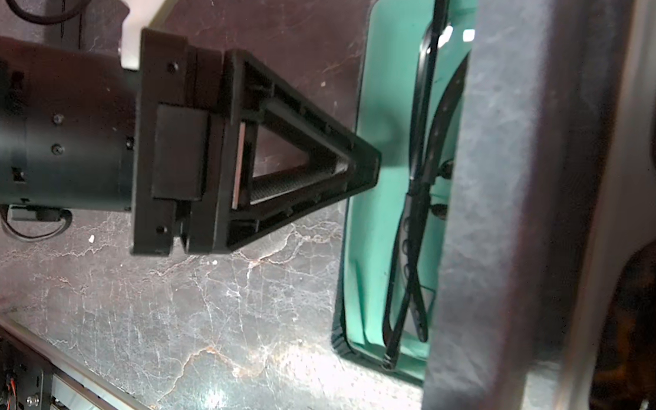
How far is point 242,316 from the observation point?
0.246 m

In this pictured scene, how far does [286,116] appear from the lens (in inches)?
5.92

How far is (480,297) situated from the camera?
0.102m

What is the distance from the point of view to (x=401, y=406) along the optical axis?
19.6cm

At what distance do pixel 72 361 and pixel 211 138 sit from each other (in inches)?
13.47

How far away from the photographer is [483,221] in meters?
0.102

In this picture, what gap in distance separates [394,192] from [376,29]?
0.072m

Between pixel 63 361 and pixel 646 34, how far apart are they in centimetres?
46.1

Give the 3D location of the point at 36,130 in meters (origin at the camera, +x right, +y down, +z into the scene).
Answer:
(-0.096, -0.023, 0.118)

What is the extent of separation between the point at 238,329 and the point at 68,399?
241 mm

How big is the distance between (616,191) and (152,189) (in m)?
0.167

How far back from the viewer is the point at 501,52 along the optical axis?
10.2 centimetres

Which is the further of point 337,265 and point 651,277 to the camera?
point 337,265

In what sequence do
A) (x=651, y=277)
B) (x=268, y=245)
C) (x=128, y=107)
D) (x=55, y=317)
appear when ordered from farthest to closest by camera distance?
(x=55, y=317) > (x=268, y=245) > (x=651, y=277) > (x=128, y=107)

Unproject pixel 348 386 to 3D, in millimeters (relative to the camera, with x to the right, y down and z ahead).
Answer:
(9, 90, 209)

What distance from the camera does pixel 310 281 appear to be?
224mm

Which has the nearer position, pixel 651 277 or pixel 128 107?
pixel 128 107

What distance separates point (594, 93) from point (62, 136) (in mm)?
195

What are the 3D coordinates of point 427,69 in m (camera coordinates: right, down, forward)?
(0.041, -0.055, 0.190)

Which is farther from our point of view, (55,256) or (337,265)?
(55,256)

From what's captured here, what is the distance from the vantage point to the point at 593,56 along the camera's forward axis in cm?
17.5

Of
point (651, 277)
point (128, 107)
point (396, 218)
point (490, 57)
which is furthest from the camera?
point (396, 218)

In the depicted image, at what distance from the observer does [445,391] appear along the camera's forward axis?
0.105m
